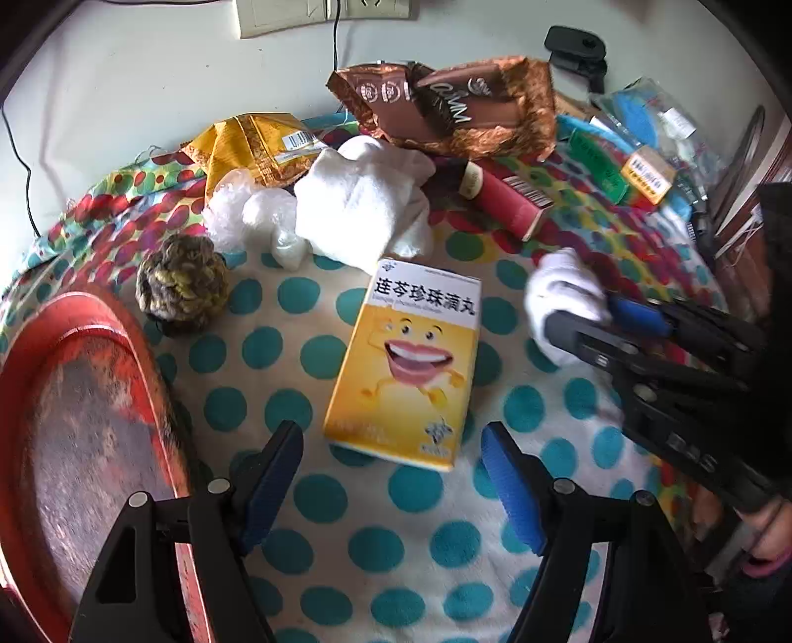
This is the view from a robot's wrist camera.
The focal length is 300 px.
### Provide the 3D position vector of the yarn ball in the camera's frame, axes x right, y up, z backward, in cm.
(-9.9, 2.5, -11.9)

### xyz of the yellow packet relative to the camera, in cm, axes x right, y up, z backward.
(-11.0, 15.7, -18.7)

